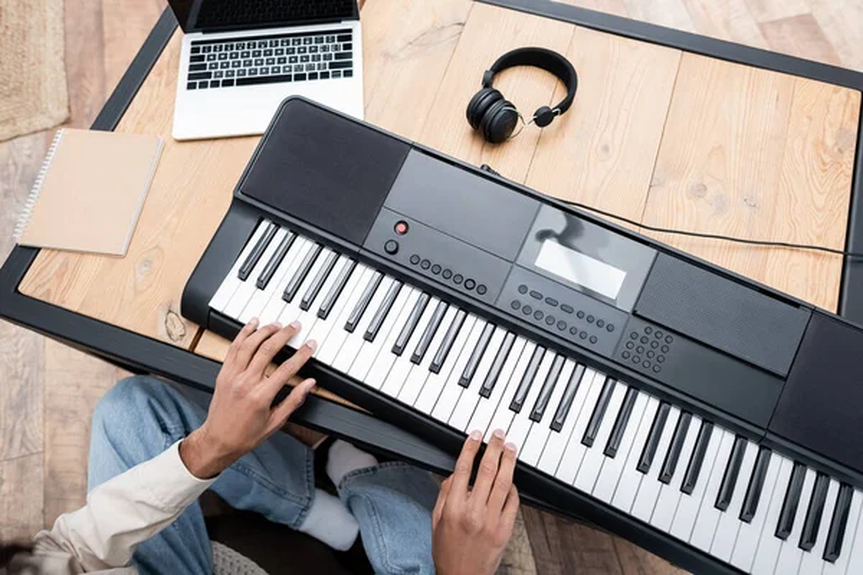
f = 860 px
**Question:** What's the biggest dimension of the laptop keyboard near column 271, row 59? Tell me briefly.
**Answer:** Around 0.25m long.

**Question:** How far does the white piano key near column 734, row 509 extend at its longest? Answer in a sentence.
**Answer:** It's about 0.15m long.

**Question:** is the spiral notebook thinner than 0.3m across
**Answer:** yes

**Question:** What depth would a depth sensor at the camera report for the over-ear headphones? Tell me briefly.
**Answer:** Roughly 1.20m.

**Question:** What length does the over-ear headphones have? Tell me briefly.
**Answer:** Looks like 0.17m.

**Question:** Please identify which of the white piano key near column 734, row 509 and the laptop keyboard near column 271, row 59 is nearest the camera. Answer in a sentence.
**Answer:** The white piano key is the nearer one.

